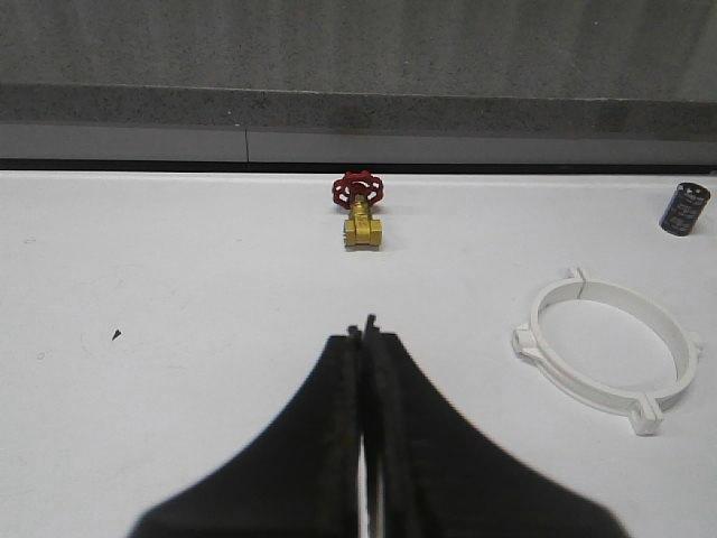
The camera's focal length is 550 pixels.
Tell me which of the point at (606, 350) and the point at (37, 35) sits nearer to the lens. the point at (606, 350)
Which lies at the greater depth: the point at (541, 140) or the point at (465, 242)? the point at (541, 140)
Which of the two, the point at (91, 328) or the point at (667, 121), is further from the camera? the point at (667, 121)
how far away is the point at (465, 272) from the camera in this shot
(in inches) ~19.9 inches
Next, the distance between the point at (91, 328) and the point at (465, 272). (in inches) ~12.4 inches
